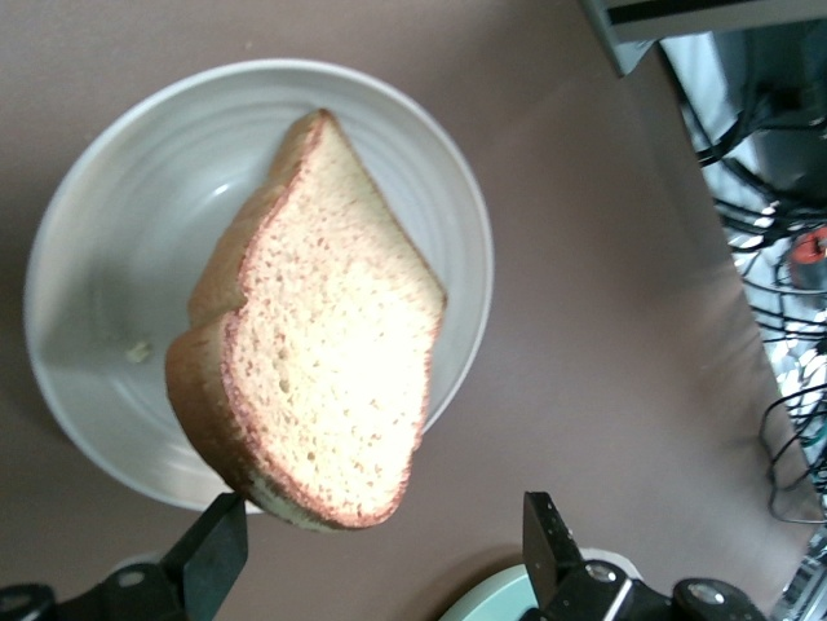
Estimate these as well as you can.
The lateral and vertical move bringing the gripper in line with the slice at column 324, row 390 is 0.8 inches to the left and 1.4 inches up.
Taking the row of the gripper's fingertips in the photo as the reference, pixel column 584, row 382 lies above it.
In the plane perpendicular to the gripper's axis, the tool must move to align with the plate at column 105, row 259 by 4.1 inches to the left and 3.2 inches up.
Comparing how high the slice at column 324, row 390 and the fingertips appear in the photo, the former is higher.
